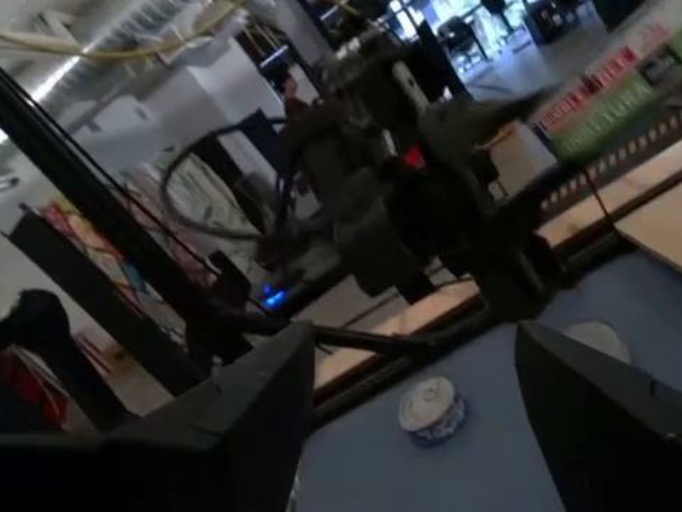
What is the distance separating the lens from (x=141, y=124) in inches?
168.27

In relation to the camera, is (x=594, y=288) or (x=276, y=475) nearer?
(x=276, y=475)

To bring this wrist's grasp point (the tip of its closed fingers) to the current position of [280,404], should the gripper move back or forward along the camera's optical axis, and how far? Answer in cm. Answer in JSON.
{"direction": "back", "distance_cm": 3.2}

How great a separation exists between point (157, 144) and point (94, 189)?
410.7 cm

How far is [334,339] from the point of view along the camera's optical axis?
2.132 ft

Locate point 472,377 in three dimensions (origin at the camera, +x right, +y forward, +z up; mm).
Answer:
(167, 574, -154)

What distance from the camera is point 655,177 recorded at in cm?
66.5

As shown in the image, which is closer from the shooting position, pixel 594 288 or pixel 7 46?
pixel 594 288

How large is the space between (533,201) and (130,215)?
0.494 meters

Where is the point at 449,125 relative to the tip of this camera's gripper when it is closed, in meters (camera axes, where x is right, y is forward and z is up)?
(0.044, 0.153, 0.093)

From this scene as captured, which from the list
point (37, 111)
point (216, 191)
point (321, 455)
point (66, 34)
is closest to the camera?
point (37, 111)

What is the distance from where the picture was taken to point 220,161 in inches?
171.18

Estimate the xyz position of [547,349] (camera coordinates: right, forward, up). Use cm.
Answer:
(3.9, 8.5, -1.8)

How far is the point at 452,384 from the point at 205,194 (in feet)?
13.519

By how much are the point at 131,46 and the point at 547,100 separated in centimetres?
432.7

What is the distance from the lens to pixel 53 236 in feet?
8.843

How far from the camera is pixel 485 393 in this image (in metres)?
0.540

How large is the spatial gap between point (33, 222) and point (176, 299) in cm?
253.2

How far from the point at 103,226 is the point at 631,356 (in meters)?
0.613

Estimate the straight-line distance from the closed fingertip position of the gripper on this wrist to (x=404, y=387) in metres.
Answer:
0.568

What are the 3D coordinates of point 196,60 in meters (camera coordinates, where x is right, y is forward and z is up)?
(-1.324, 4.356, 1.804)

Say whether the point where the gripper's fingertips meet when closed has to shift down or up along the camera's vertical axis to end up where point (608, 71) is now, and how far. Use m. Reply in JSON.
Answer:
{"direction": "up", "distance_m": 0.095}

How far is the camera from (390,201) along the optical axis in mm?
266

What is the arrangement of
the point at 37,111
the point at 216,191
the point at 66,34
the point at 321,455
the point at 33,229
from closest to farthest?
the point at 37,111
the point at 321,455
the point at 33,229
the point at 66,34
the point at 216,191

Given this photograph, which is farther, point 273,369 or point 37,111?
point 37,111

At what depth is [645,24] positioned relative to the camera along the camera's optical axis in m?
0.172

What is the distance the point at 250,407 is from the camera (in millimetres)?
65
